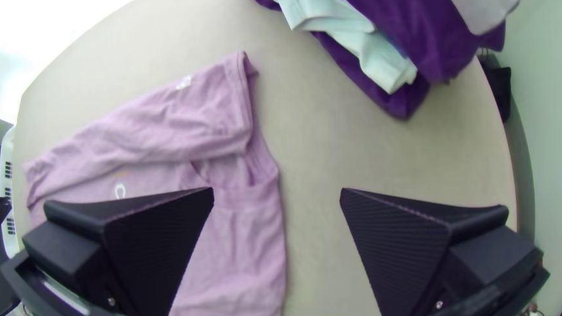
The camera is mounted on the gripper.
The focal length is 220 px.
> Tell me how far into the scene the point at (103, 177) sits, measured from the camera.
239 mm
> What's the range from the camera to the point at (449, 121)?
200 mm
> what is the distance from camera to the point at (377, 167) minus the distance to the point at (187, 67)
-39 mm
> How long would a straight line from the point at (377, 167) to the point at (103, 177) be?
343 mm
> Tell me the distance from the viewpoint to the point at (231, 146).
222 mm
